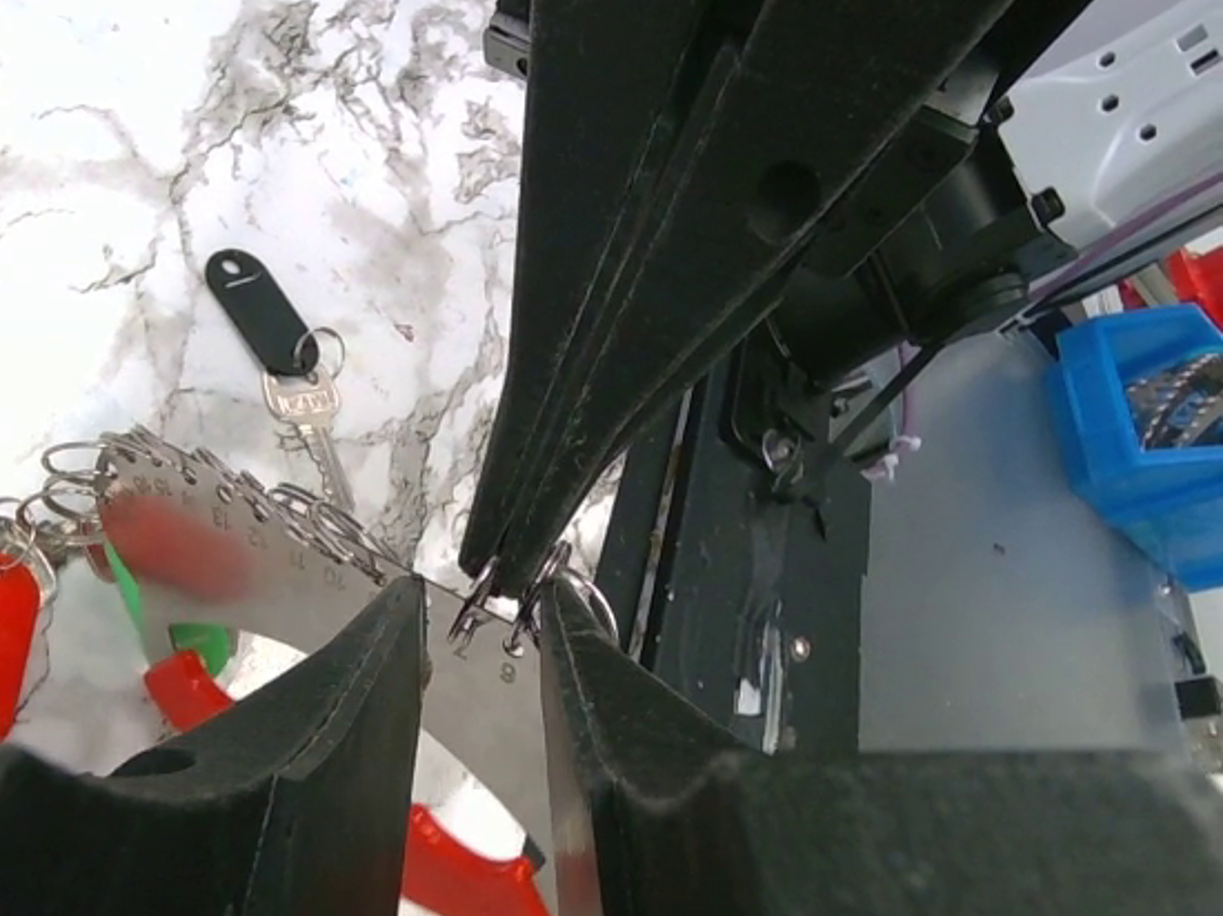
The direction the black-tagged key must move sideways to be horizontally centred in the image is right.
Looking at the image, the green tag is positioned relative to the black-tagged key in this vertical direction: down.
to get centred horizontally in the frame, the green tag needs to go right.
